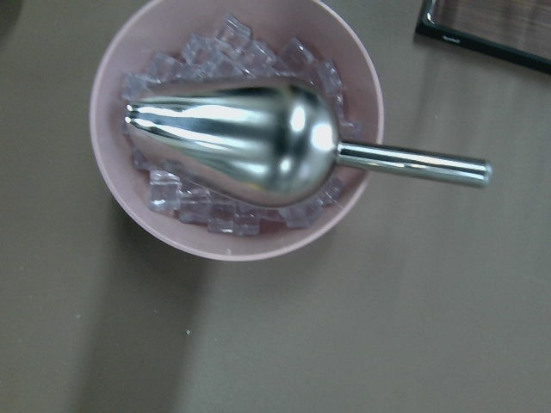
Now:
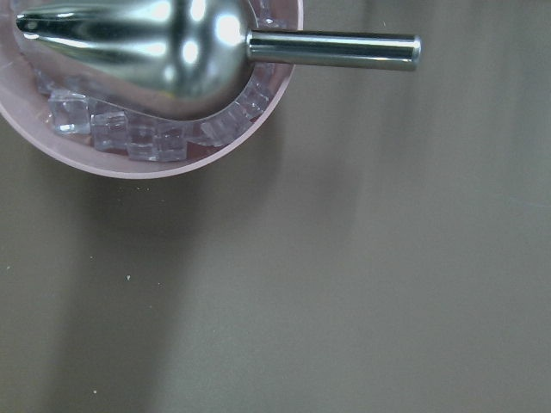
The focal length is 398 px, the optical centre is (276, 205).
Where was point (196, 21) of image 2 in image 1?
[296, 132]
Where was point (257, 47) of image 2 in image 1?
[347, 157]
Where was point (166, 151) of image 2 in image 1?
[241, 226]
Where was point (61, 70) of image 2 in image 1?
[162, 154]
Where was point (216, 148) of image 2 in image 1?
[289, 227]
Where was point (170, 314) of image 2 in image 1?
[224, 370]
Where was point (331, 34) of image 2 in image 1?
[412, 151]
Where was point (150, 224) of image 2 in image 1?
[211, 285]
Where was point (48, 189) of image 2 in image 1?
[121, 246]
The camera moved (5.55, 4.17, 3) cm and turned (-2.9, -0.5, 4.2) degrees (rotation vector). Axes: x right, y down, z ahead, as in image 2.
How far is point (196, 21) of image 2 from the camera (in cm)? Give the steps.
Same point in image 1: (296, 132)
Lens distortion: small
Without the rotation = (296, 132) rotated by (2.9, 0.5, -4.2) degrees = (294, 110)
Parallax in x = 294 - 196 = 98 px
Pixels from centre = 294 - 276 = 18 px
Depth = (focal length × move right - pixels from centre × move ahead) / parallax = (398 × 5.55 - 18 × 3) / 98 = (2208.9 - 54) / 98 = 2154.9 / 98 = 22.0 cm
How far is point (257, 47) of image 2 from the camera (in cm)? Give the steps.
Same point in image 1: (347, 157)
Lens distortion: small
Without the rotation = (347, 157) rotated by (2.9, 0.5, -4.2) degrees = (347, 131)
Parallax in x = 347 - 257 = 90 px
Pixels from centre = 347 - 276 = 71 px
Depth = (focal length × move right - pixels from centre × move ahead) / parallax = (398 × 5.55 - 71 × 3) / 90 = (2208.9 - 213) / 90 = 1995.9 / 90 = 22.2 cm
